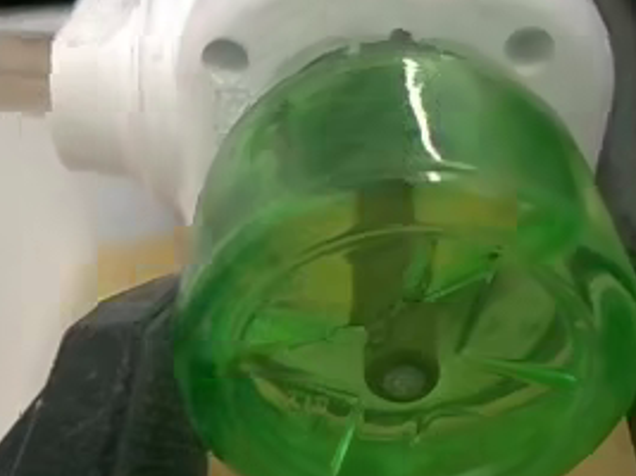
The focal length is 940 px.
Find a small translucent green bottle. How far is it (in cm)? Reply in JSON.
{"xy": [413, 327], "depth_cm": 8.2}
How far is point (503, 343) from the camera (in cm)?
8.3
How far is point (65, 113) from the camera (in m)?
0.117
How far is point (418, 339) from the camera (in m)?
0.083
